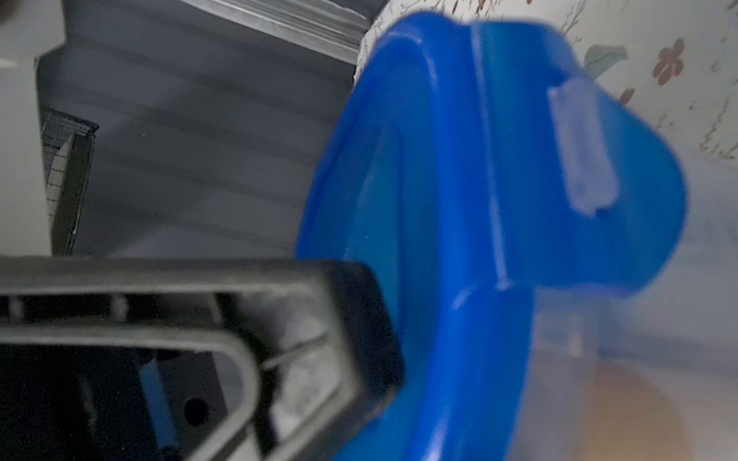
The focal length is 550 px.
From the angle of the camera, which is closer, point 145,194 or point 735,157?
point 735,157

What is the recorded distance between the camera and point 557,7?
1.041 ft

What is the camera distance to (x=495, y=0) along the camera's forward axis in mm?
393

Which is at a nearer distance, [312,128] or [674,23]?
[674,23]

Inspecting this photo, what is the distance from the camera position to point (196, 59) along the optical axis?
0.739m

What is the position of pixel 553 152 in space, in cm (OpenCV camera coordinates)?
(2.1, -0.8, 6.1)

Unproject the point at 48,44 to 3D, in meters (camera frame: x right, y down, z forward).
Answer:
(-0.060, -0.032, 0.112)

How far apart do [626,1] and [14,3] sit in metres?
0.249

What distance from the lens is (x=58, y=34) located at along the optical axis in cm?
11.3

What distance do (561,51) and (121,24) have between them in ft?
2.474

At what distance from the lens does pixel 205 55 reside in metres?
0.742

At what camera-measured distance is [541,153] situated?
0.061 m

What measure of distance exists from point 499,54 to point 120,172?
2.290ft

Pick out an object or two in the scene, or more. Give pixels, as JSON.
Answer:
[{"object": "tan-capped bottle", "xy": [639, 417]}]

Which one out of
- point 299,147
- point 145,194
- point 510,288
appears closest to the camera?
point 510,288

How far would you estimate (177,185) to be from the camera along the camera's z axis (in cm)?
70.9

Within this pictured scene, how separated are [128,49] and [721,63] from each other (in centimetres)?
67.8

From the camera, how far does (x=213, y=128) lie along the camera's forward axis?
73.3cm
